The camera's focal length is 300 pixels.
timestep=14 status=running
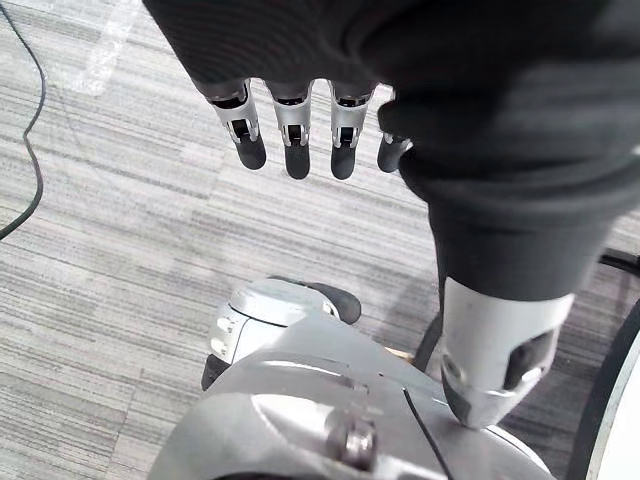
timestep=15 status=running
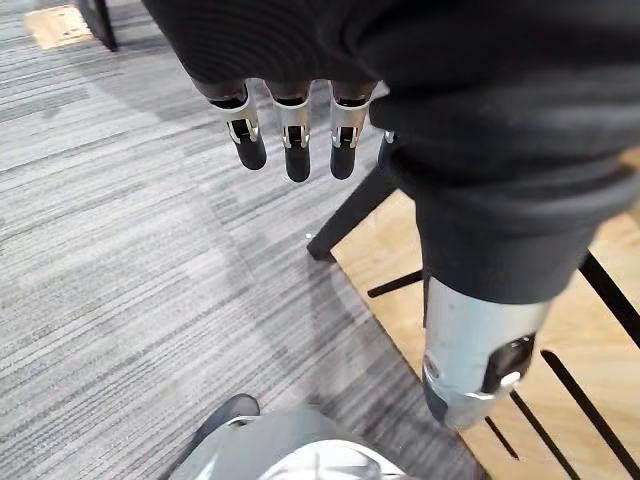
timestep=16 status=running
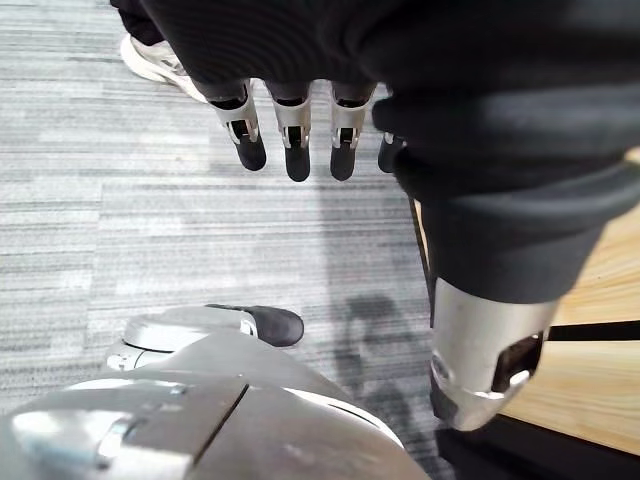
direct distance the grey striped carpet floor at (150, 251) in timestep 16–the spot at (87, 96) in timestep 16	0.396 m
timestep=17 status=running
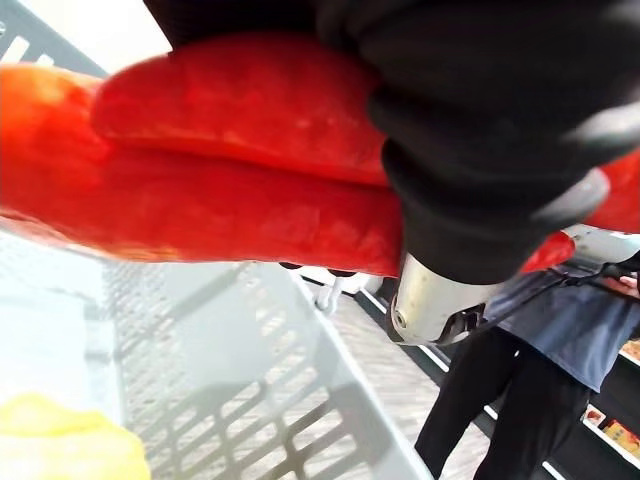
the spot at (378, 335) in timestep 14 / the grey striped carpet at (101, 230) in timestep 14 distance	0.552 m
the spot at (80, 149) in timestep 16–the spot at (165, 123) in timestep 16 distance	0.174 m
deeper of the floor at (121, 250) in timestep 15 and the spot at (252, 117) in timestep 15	The floor at (121, 250) in timestep 15
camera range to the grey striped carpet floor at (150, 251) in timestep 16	0.577 m
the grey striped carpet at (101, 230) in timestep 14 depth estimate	0.562 m
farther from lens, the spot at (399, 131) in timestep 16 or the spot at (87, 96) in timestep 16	The spot at (87, 96) in timestep 16
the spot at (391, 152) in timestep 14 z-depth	0.154 m
